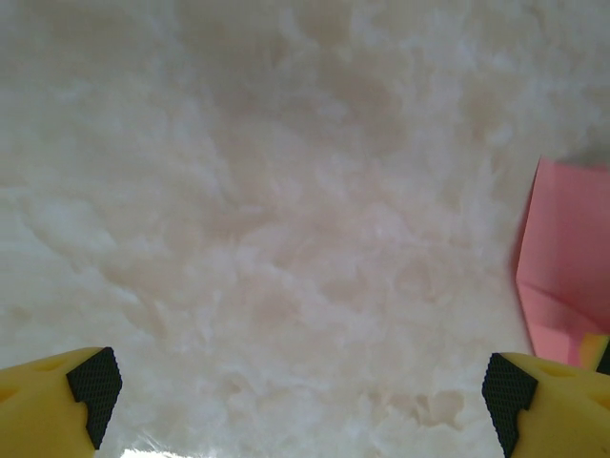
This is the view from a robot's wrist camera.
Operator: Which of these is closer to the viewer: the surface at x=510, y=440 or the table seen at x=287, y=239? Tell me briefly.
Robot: That's the surface at x=510, y=440.
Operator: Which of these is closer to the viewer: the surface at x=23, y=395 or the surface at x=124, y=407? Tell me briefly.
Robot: That's the surface at x=23, y=395.
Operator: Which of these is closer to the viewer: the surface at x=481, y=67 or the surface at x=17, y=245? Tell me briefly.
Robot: That's the surface at x=17, y=245.
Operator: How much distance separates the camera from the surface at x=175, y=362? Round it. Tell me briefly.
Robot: I'd estimate 0.22 m.
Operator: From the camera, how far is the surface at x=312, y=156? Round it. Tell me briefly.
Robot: Its depth is about 0.24 m.
